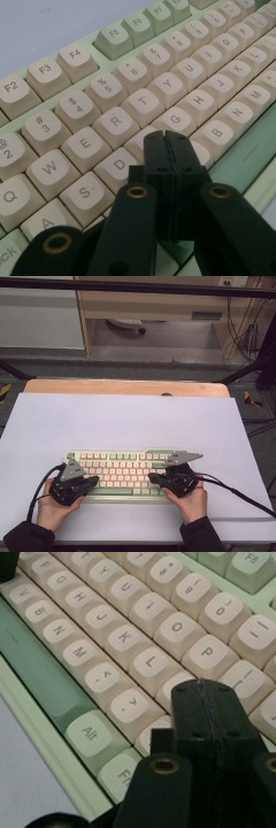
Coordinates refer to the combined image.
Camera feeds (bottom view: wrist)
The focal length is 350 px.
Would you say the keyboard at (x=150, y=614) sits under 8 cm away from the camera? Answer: no
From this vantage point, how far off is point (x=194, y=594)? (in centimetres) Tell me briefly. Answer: From where the picture was taken, point (x=194, y=594) is about 15.4 cm away.
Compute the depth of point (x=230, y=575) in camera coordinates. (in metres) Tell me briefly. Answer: The estimated depth of point (x=230, y=575) from the camera is 0.158 m.
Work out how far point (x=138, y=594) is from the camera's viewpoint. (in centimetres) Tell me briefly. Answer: The z-distance from the camera to point (x=138, y=594) is 16.7 cm.
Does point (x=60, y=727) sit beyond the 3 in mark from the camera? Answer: yes
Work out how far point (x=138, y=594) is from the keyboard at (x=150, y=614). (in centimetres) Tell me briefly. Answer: The Euclidean distance from point (x=138, y=594) to the keyboard at (x=150, y=614) measures 1.5 cm.
